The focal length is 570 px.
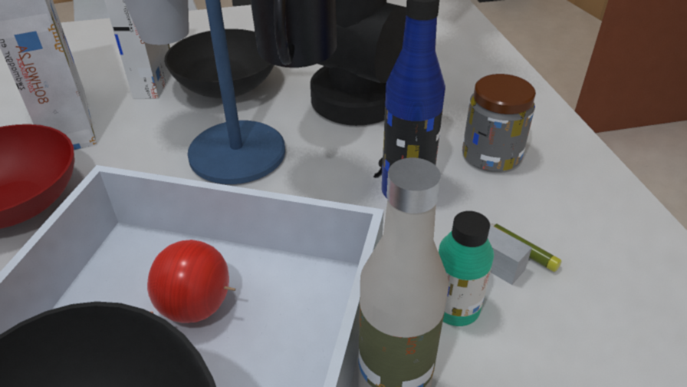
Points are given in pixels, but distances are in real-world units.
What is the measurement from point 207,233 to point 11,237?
0.703 feet

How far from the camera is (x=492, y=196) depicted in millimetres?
659

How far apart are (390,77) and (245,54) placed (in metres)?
0.38

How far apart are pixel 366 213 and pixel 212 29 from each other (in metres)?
0.26

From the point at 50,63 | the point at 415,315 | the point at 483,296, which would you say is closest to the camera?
the point at 415,315

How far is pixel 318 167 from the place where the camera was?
702mm

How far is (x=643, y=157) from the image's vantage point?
2.20 meters

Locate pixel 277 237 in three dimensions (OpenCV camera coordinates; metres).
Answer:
(-0.067, 0.045, 0.582)

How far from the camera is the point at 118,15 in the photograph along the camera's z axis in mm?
743

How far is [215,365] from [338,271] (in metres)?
0.15

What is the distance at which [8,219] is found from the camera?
0.59 m

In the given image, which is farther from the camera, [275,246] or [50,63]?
[50,63]

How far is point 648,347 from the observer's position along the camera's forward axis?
507mm

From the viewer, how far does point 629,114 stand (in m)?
2.29

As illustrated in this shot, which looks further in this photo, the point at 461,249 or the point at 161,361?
the point at 461,249

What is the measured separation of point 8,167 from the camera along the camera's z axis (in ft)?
2.26

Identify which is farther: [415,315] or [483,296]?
[483,296]

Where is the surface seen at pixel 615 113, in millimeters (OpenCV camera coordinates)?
(1078, -318, 2267)

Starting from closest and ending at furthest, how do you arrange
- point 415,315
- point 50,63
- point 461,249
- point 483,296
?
point 415,315 → point 461,249 → point 483,296 → point 50,63

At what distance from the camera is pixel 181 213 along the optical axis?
23.36 inches

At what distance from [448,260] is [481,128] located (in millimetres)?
231

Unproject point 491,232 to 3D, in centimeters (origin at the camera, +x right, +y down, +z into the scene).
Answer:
(14.7, 3.9, 56.9)

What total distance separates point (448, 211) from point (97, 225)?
375 millimetres
